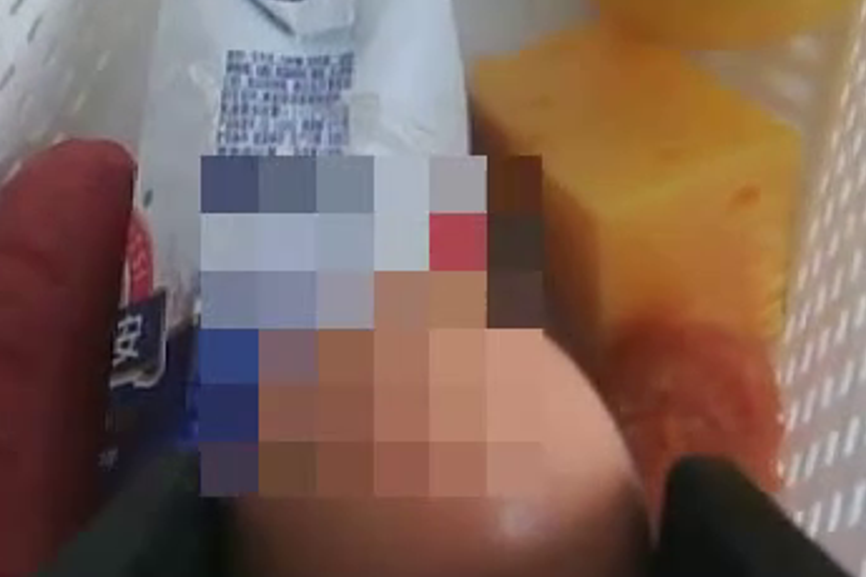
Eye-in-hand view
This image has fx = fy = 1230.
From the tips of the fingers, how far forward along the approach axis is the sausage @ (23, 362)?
5.8 centimetres
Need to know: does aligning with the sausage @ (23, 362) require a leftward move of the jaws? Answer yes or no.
yes
